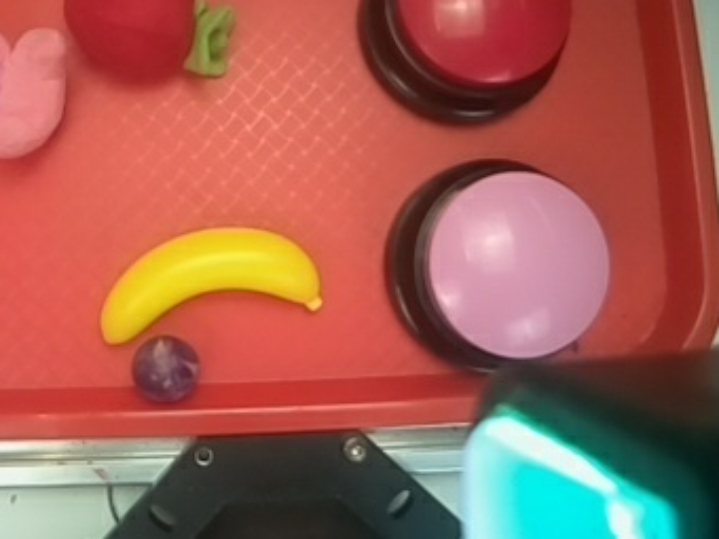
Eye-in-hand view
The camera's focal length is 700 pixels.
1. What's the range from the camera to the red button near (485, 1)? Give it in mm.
276 mm or so.
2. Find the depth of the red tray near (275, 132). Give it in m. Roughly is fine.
Roughly 0.30 m.
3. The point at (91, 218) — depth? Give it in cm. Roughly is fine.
It's about 28 cm away.
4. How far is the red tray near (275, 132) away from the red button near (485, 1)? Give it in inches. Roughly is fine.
Looks like 4 in.
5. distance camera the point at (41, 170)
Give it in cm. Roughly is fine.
The point at (41, 170) sits about 27 cm away.
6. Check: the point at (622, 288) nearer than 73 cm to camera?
yes
